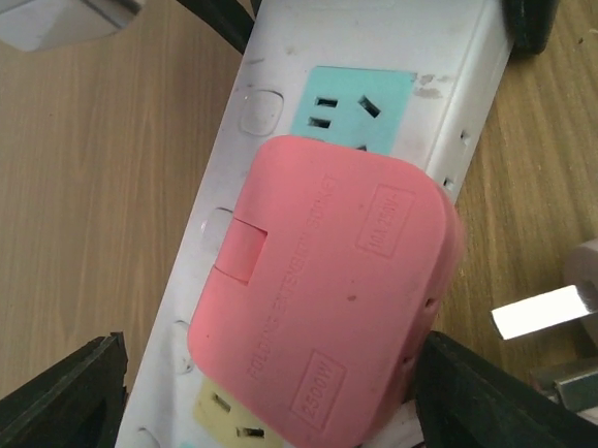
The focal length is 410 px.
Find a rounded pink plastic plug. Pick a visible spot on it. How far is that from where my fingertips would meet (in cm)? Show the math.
Where the fingertips would meet: at (269, 360), depth ≈ 9.5 cm
Rounded pink plastic plug: at (324, 293), depth ≈ 8.9 cm
Forward = object depth - fingertip depth = 8.9 - 9.5 = -0.6 cm
Right of the fingertips ≈ 1.2 cm
Down from the fingertips ≈ -1.7 cm
Total distance = sqrt(forward^2 + right^2 + down^2) = sqrt((-0.6)^2 + 1.2^2 + (-1.7)^2) = 2.2 cm
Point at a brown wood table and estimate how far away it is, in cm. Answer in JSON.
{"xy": [61, 221], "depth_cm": 27.2}
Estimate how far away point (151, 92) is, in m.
0.231
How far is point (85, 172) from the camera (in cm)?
26.3
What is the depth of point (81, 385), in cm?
7.1
